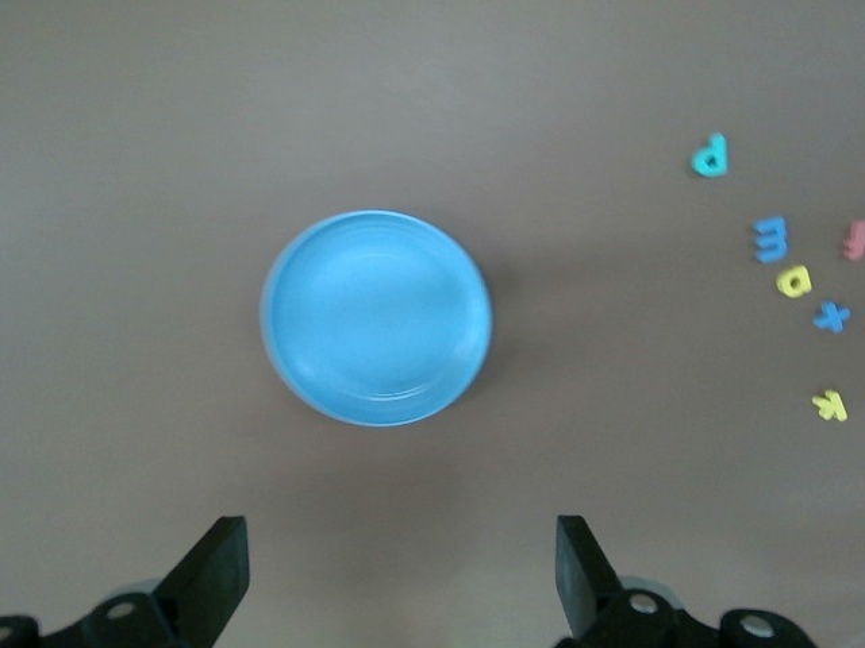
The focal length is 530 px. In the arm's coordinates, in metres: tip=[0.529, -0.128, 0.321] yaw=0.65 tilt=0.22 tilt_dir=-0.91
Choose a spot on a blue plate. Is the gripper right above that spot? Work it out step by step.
Blue plate: pixel (376, 313)
Spot straight below the gripper: (423, 289)
Gap right in the image ≈ -0.043 m
Gap up in the image ≈ -0.022 m
Image right, in the arm's axes = (cos(yaw), sin(yaw)) = (cos(0.65), sin(0.65)) = (0.796, 0.605)
Image up, in the arm's axes = (-sin(yaw), cos(yaw)) = (-0.605, 0.796)
Move = gap right * image right + gap up * image up = -0.043 * (0.796, 0.605) + (-0.022) * (-0.605, 0.796) = (-0.021, -0.044) m
Goal = tip + move = (0.529, -0.128) + (-0.021, -0.044) = (0.508, -0.172) m
Distance to move = sqrt((-0.021)^2 + (-0.044)^2) = 0.049 m
Lined up (within 0.02 m)? 0.049 >= 0.02, so no
